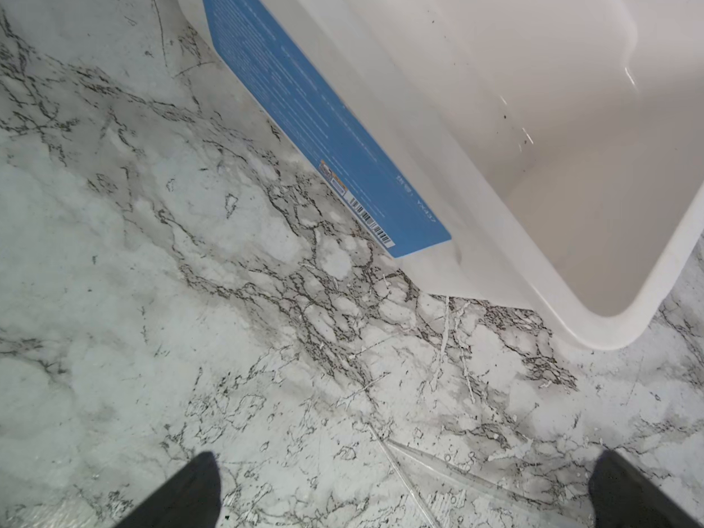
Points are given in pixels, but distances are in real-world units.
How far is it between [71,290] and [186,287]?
0.201 feet

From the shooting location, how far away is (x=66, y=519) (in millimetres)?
241

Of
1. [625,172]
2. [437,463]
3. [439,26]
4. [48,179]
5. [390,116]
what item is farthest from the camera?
[439,26]

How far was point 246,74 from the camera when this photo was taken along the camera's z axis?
0.838ft

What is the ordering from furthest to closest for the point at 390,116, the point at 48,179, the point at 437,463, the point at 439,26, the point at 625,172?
the point at 439,26 → the point at 437,463 → the point at 48,179 → the point at 625,172 → the point at 390,116

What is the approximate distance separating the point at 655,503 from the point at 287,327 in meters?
0.236

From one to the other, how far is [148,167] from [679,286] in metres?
0.527

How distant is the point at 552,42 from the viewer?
0.907ft

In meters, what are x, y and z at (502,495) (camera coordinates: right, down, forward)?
(0.128, 0.183, 0.305)

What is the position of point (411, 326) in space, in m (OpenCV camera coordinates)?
(0.051, 0.048, 0.302)

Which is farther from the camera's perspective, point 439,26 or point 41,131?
point 439,26

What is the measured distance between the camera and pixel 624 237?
0.580 ft

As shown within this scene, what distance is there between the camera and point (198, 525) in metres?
0.091

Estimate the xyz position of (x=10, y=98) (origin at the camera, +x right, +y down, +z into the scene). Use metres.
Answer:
(-0.201, -0.093, 0.257)

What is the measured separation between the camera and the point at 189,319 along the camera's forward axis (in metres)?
0.266

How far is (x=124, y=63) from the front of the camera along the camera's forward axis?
273mm

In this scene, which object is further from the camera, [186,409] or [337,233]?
[337,233]

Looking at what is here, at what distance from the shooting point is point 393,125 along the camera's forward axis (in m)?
0.132

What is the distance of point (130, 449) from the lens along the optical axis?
25.1 cm

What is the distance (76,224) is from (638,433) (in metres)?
0.503

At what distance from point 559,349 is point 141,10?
16.47 inches

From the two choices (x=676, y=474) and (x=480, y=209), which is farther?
(x=676, y=474)

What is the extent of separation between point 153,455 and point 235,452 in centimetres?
4.7
